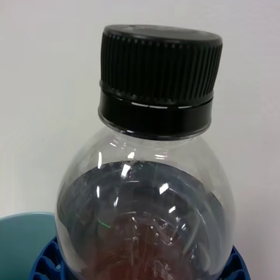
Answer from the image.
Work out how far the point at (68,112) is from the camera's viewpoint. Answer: 29.2 centimetres
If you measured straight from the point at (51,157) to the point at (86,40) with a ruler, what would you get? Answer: 18.2 centimetres
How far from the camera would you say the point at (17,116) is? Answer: 38.4 centimetres
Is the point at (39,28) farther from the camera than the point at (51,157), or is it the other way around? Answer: the point at (51,157)
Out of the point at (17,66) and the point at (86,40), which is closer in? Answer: the point at (86,40)
